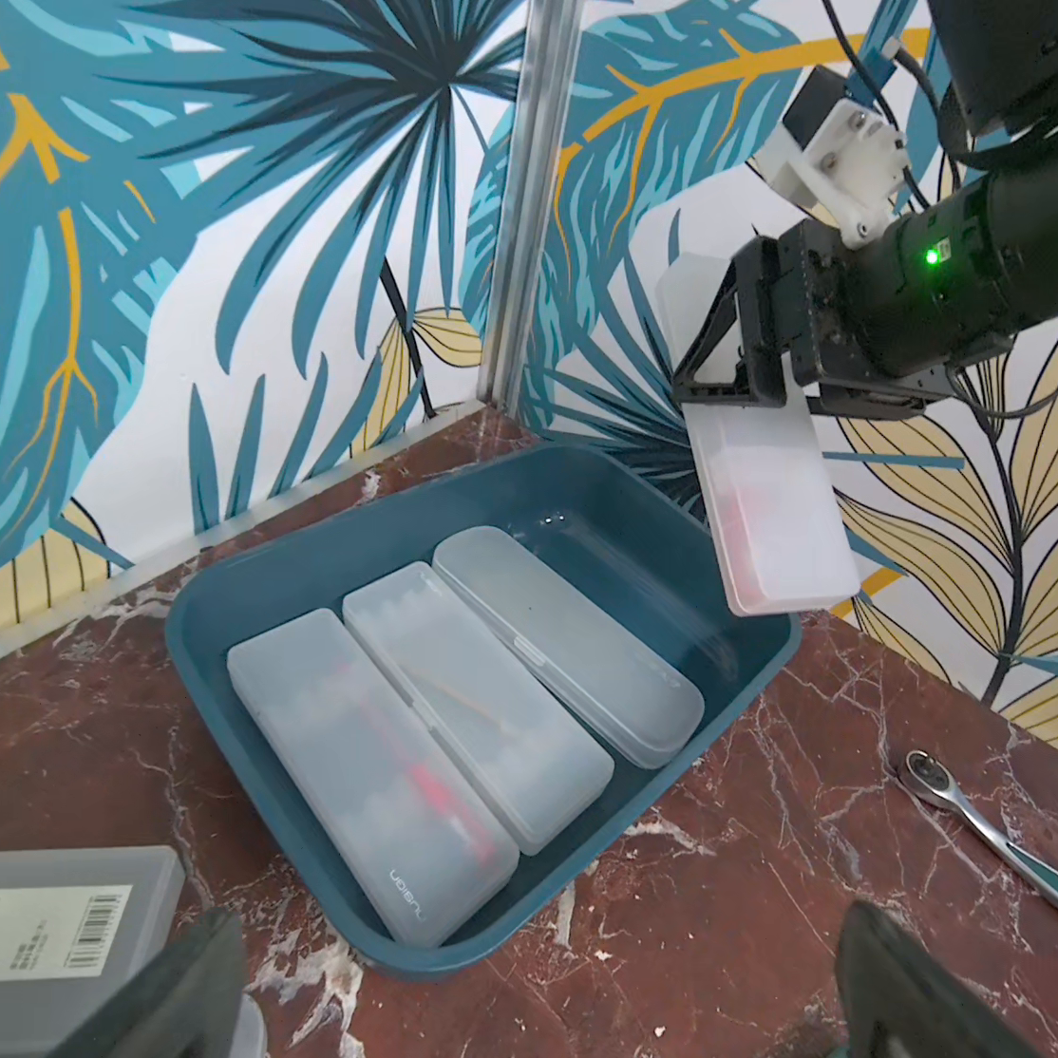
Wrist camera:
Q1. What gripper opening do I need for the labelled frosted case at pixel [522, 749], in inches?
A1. 2.8 inches.

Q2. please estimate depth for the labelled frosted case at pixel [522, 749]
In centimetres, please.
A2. 37.4 centimetres.

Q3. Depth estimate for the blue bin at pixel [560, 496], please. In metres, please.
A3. 0.558 metres.

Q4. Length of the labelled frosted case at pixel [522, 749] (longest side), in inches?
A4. 7.8 inches.

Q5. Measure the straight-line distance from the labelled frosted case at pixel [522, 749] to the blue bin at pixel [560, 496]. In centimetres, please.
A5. 24.3 centimetres.

